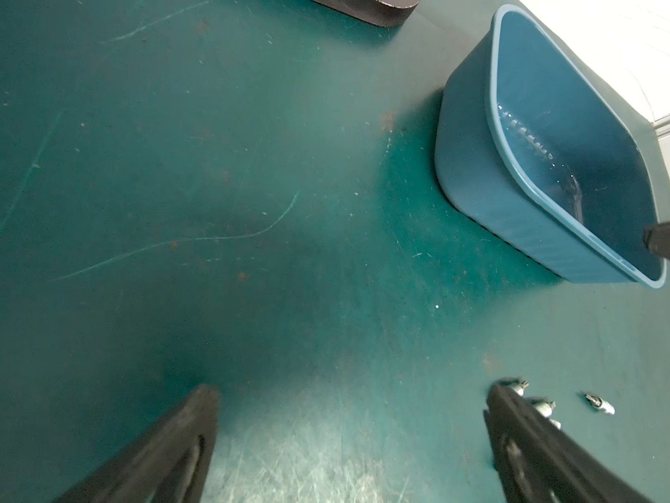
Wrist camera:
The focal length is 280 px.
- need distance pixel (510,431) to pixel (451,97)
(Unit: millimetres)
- approximately 212 millimetres
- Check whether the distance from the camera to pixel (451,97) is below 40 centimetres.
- yes
